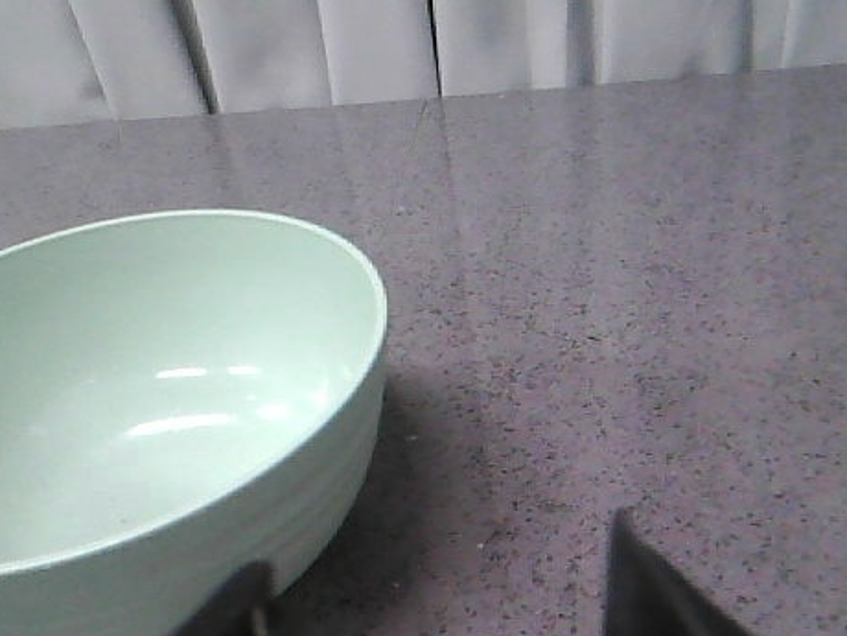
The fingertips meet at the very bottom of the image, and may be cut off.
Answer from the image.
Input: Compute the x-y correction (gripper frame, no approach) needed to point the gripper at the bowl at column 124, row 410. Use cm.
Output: left by 13, then down by 8
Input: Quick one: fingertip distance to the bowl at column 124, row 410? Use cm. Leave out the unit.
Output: 30
